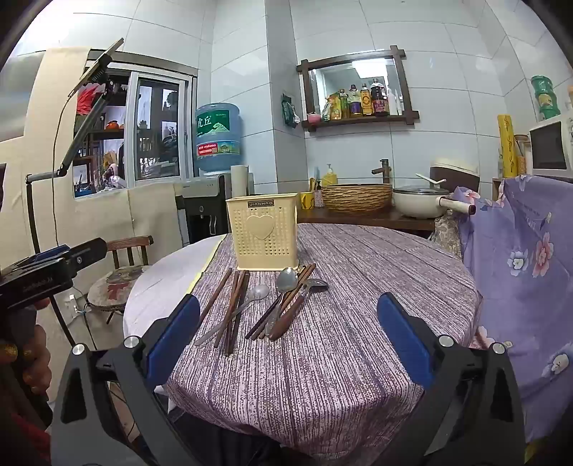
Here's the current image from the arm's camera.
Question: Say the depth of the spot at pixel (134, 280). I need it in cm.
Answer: roughly 64.9cm

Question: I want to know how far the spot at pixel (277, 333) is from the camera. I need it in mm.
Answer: roughly 249mm

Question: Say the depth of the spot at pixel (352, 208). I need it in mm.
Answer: roughly 982mm

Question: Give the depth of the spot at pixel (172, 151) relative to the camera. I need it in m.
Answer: roughly 1.154m

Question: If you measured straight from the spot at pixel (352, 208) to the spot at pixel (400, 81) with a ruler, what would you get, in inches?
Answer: roughly 35.4in

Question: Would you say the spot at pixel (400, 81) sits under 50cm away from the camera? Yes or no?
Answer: no

